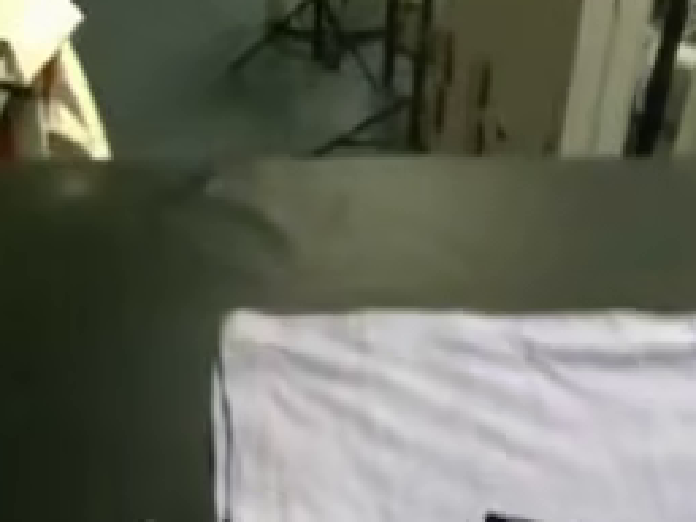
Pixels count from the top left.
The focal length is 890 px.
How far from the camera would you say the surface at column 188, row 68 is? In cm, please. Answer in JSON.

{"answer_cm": 339.3}

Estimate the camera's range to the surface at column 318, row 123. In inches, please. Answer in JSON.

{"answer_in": 117.2}

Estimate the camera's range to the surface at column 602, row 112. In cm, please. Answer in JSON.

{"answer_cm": 145.0}

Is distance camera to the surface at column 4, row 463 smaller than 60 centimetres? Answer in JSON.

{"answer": true}

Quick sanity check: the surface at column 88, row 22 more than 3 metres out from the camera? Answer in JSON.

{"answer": true}

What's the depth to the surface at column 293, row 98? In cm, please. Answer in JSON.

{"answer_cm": 314.9}

